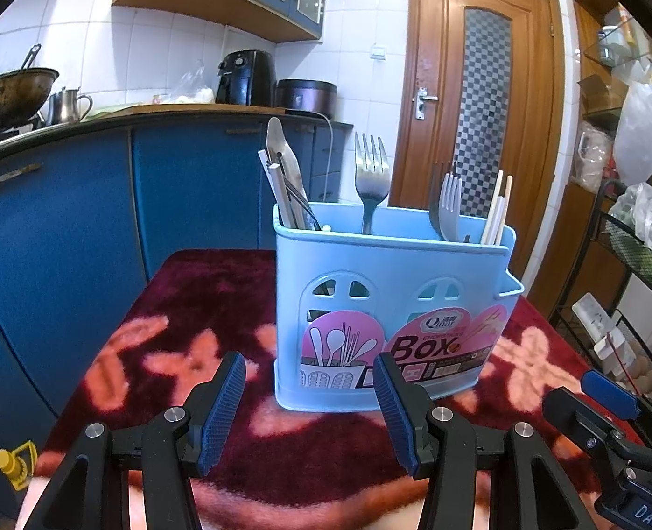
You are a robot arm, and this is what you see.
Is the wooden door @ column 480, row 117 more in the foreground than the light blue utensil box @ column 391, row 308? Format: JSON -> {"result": false}
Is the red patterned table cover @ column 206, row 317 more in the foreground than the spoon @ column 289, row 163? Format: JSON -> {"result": false}
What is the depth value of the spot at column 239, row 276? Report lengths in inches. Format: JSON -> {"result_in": 14.5}
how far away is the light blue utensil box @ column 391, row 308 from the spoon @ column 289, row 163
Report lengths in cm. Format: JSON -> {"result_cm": 11.1}
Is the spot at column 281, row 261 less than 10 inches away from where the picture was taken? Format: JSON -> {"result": true}
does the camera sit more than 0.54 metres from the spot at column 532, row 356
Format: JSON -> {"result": false}
